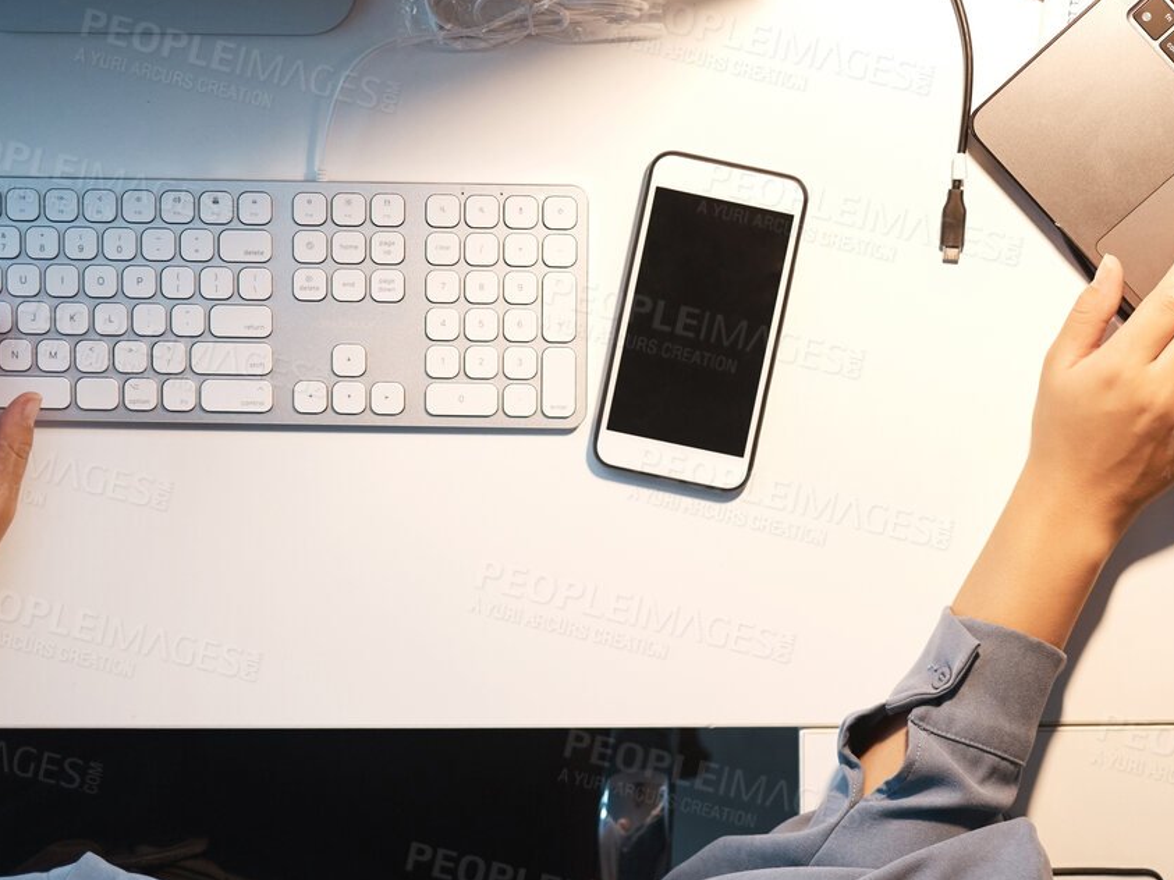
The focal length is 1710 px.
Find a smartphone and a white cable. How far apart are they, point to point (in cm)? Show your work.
Smartphone: at (701, 320), depth ≈ 82.2 cm
White cable: at (507, 21), depth ≈ 83.1 cm
Gap across the image ≈ 17.3 cm
Depth gap = 83.1 - 82.2 = 0.9 cm
Total distance = √(gap across the image² + depth gap²) = √(17.3² + 0.9²) = 17.3 cm
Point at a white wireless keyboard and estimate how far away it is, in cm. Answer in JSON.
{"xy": [174, 297], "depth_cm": 81.0}
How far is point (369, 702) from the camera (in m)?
0.820
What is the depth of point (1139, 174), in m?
0.810
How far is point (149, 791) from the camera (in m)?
0.938
